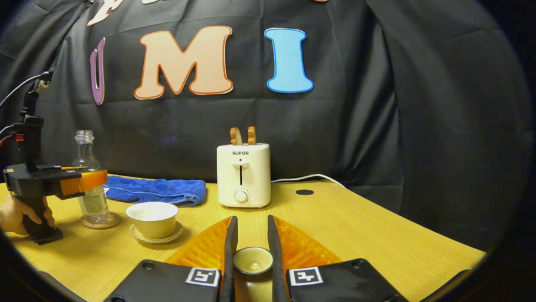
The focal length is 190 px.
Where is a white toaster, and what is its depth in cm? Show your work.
Location: (242, 159)
Opposite edges: (217, 176), (270, 175)
Apparent span = sqrt((270 - 217)**2 + (176 - 175)**2) = 53 px
Actual span ~ 12.8 cm
Distance = focal length * actual span / apparent span = 190 * 12.8 / 53 = 45.9 cm
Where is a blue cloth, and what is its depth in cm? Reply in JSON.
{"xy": [182, 193], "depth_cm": 45.3}
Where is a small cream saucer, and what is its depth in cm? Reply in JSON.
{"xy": [135, 232], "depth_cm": 23.2}
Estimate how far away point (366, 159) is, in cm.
62.9
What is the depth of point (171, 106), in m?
0.63
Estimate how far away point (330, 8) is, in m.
0.64
